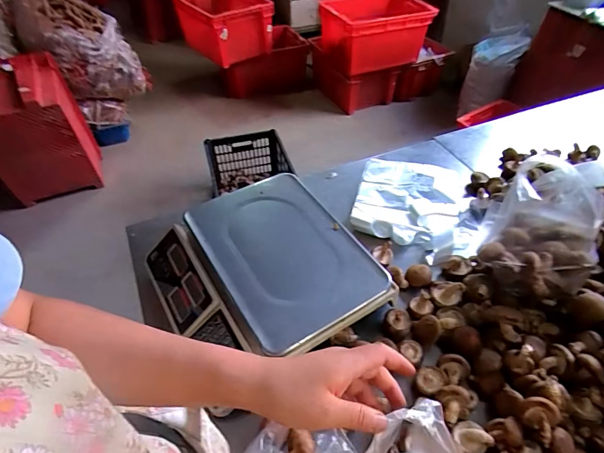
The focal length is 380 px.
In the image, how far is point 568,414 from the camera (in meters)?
0.470

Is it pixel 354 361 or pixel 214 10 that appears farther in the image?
pixel 214 10

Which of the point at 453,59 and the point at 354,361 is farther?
the point at 453,59

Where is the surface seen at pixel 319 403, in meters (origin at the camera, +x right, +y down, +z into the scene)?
(0.015, 0.137, 0.290)

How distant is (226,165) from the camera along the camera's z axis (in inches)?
77.31

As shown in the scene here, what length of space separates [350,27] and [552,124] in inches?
51.87

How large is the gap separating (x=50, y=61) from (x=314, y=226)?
5.909 ft

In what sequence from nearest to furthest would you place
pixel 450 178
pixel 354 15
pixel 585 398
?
pixel 585 398, pixel 450 178, pixel 354 15

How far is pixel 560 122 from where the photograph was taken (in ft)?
3.514

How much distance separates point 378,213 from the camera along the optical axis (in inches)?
30.89

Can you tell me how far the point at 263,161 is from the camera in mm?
1986

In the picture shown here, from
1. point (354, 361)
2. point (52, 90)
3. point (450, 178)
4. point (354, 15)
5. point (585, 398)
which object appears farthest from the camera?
point (354, 15)

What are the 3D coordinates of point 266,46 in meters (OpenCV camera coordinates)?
(-0.231, -1.184, 2.500)

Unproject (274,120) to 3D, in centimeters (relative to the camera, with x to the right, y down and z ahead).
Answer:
(-16.4, -66.3, 236.5)

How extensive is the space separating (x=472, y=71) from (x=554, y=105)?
4.181ft

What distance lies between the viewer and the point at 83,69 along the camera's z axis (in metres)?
1.874

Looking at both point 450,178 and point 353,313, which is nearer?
point 353,313

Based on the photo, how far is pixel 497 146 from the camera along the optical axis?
1.034m

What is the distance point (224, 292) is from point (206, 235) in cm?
11.6

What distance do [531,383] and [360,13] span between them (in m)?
2.269

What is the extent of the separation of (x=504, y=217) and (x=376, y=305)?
0.837 feet

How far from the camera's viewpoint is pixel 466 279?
2.138 feet

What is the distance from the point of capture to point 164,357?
1.039 feet
